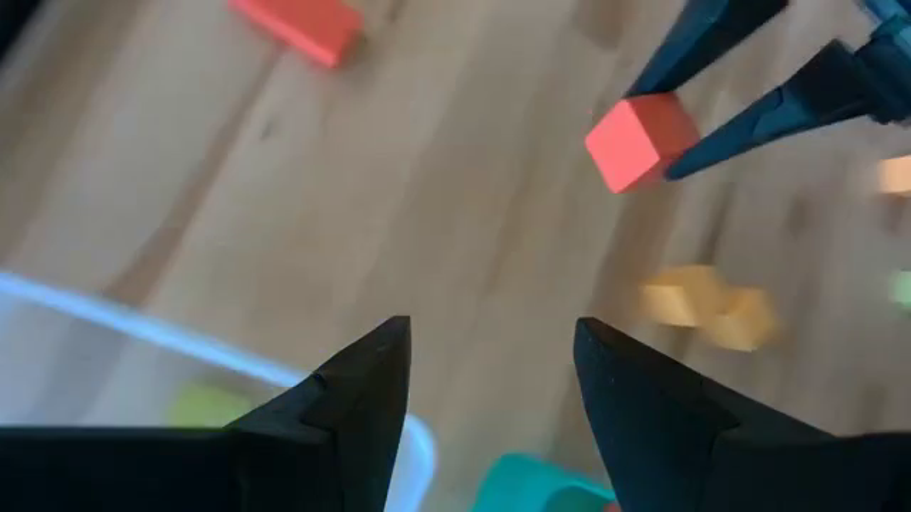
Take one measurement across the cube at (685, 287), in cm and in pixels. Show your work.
True size ≈ 3.9 cm
Edge pixels: (685, 266), (685, 326)
Size in pixels = 326 - 266 = 60 px
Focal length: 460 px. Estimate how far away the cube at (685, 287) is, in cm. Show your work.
Depth = focal length * true size / size in pixels = 460 * 3.9 / 60 = 29.9 cm
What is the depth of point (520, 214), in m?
0.283
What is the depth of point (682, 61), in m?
0.182
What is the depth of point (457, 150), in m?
0.272
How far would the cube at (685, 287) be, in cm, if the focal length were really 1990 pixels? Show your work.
Depth = focal length * true size / size in pixels = 1990 * 3.9 / 60 = 129.3 cm
